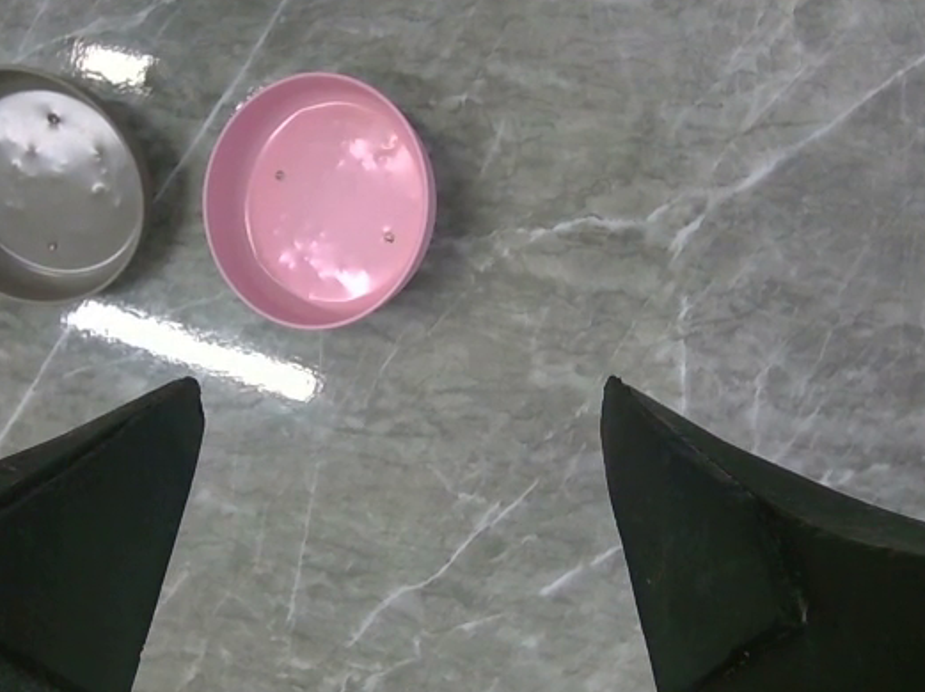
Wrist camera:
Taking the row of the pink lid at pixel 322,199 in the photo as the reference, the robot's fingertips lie below it.
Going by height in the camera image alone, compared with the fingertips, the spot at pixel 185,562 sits lower.
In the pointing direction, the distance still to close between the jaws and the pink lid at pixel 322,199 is 17.0 cm.
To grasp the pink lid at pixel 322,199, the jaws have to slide left.
